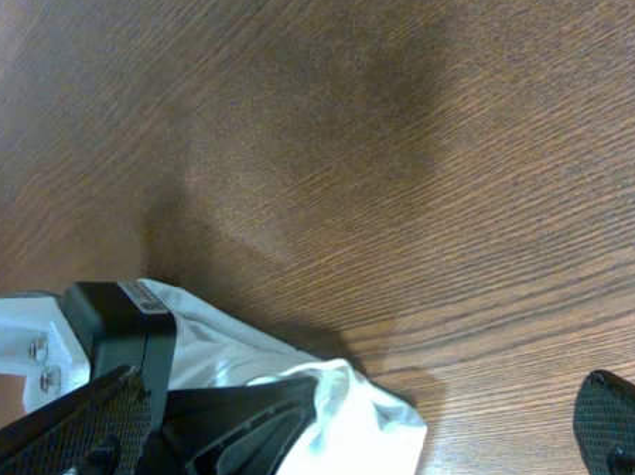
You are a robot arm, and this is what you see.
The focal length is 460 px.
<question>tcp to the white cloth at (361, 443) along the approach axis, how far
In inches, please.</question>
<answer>3.6 inches</answer>
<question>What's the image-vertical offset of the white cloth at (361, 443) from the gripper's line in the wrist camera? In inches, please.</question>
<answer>5.0 inches down</answer>
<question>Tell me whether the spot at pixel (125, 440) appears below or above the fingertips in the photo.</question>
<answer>below</answer>
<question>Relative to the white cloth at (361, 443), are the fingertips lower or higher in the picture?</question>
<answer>higher</answer>
